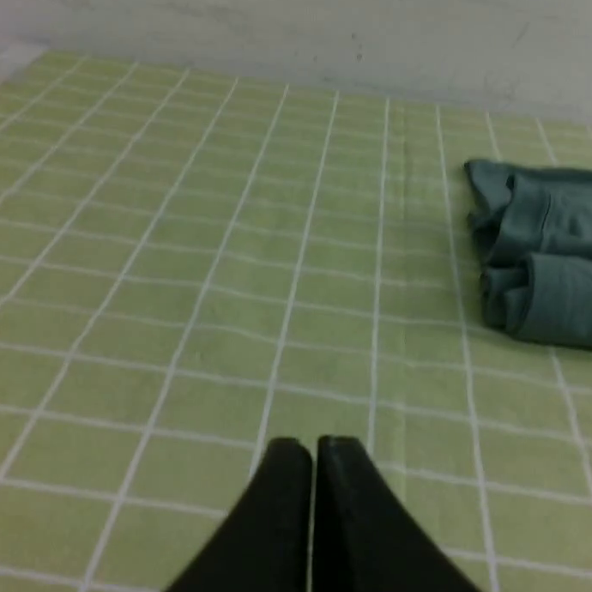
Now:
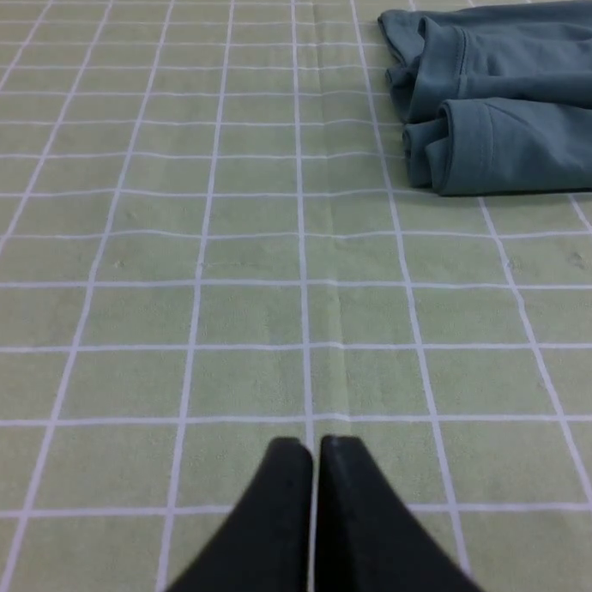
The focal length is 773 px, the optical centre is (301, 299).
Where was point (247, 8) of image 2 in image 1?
[343, 135]
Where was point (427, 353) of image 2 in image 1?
[489, 491]
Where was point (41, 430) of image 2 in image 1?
[108, 504]
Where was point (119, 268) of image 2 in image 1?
[199, 359]
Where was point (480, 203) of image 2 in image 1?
[551, 353]
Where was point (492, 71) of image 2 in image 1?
[573, 231]
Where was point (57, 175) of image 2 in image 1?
[152, 262]
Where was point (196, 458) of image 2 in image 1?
hidden
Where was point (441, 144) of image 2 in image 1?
[520, 292]
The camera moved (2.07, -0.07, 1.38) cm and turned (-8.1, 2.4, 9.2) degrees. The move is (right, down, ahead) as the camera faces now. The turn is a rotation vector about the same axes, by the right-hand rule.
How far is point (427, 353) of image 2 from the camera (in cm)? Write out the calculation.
Match in image 1: (489, 491)
Lens distortion: small
Corrected for the turn = (489, 491) rotated by (8.1, -2.4, -9.2) degrees = (470, 349)
Disparity in x = 470 - 427 = 43 px
Pixels from centre = 470 - 301 = 169 px
Depth = (focal length * move right - pixels from centre * move ahead) / disparity = (773 * 2.07 - 169 * 1.38) / 43 = (1600.11 - 233.22) / 43 = 1366.89 / 43 = 31.8 cm
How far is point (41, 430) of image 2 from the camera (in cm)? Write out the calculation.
Match in image 1: (108, 504)
Lens distortion: small
Corrected for the turn = (108, 504) rotated by (8.1, -2.4, -9.2) degrees = (106, 422)
Disparity in x = 106 - 41 = 65 px
Pixels from centre = 106 - 301 = -195 px
Depth = (focal length * move right - pixels from centre * move ahead) / disparity = (773 * 2.07 - (-195) * 1.38) / 65 = (1600.11 - (-269.1)) / 65 = 1869.21 / 65 = 28.8 cm
